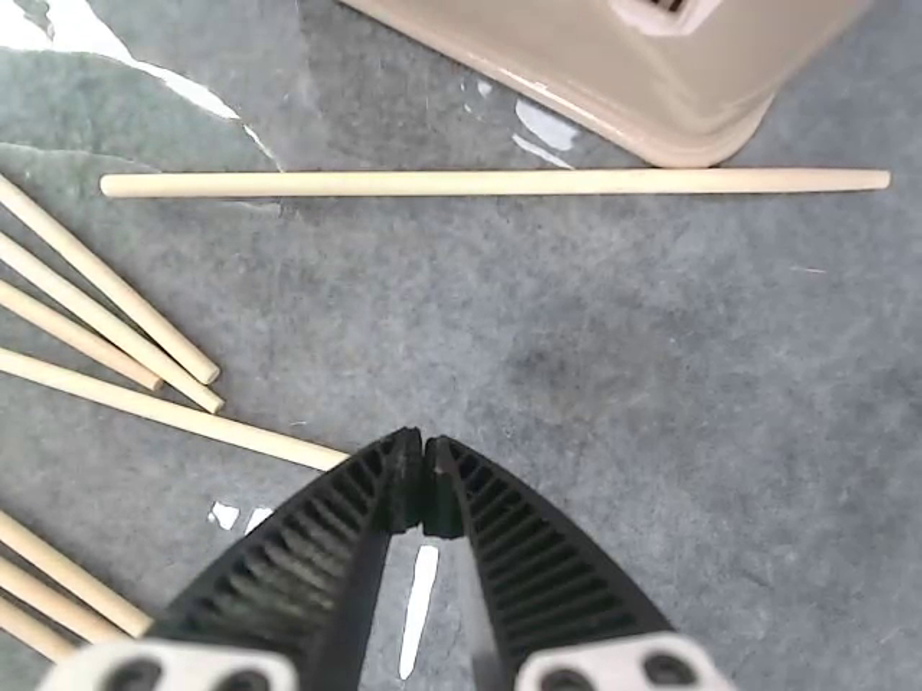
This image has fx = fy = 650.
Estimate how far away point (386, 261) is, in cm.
16.9
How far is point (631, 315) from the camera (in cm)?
16.2
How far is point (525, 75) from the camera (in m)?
0.159
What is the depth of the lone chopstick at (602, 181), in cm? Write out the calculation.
Real span ~ 19.9 cm
Edge pixels: (100, 186), (889, 179)
Span in the image = sqrt((889 - 100)**2 + (186 - 179)**2) = 789 px
Distance = focal length * real span / span in the image = 650 * 19.9 / 789 = 16.4 cm
